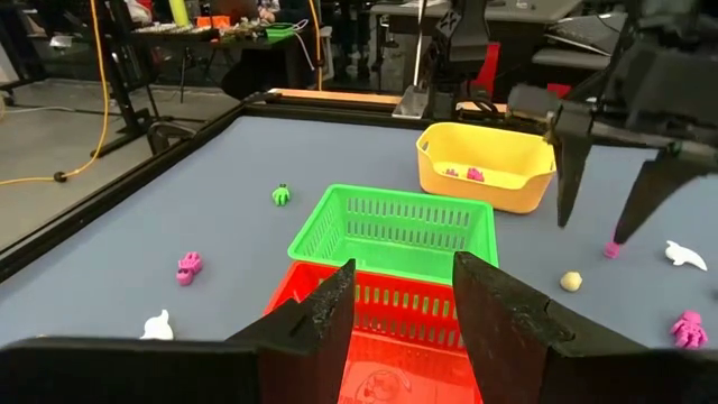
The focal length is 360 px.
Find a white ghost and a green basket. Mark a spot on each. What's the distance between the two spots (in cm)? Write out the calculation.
White ghost: at (679, 254), depth ≈ 34.2 cm
Green basket: at (395, 229), depth ≈ 35.9 cm
Offset across the image ≈ 27.0 cm
Depth offset = 35.9 − 34.2 = 1.7 cm
Total distance = √(offset across the image² + depth offset²) = √(27.0² + 1.7²) = 27.1 cm
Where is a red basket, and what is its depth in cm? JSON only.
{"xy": [407, 368], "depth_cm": 25.5}
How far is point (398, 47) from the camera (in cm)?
101.7
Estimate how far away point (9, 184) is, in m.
2.210
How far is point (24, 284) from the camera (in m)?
0.326
